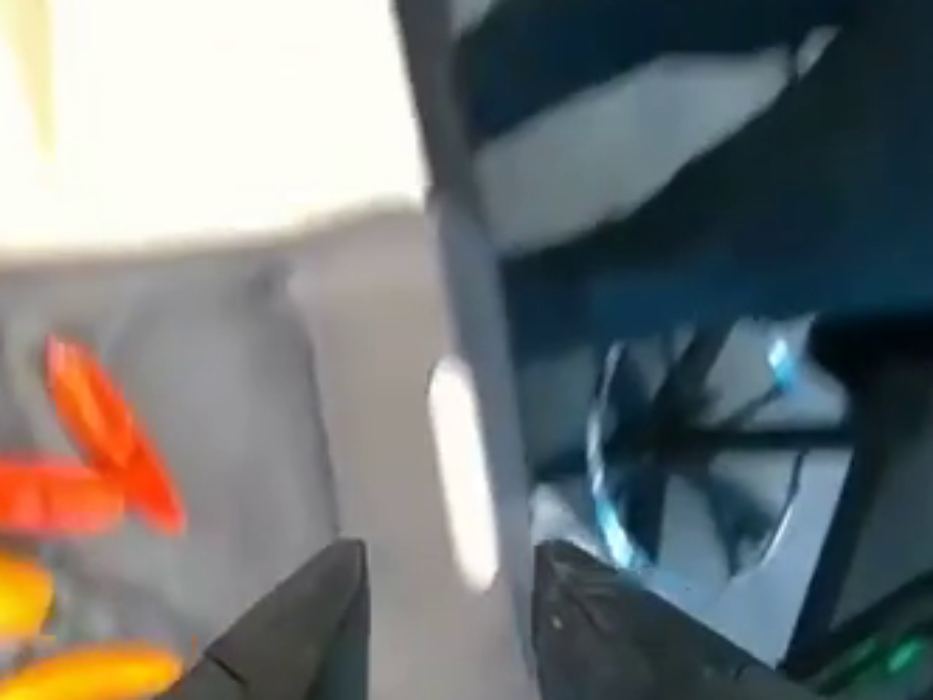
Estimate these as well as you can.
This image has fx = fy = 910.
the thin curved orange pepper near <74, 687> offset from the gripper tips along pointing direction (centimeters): 10.1
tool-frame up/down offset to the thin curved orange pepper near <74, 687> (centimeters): down 8.8
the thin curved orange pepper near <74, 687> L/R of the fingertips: left
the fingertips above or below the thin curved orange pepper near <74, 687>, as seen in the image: above
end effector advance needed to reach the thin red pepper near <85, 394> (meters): 0.140
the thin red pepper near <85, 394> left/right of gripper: left
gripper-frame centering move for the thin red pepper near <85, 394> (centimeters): left 9.0, down 2.1
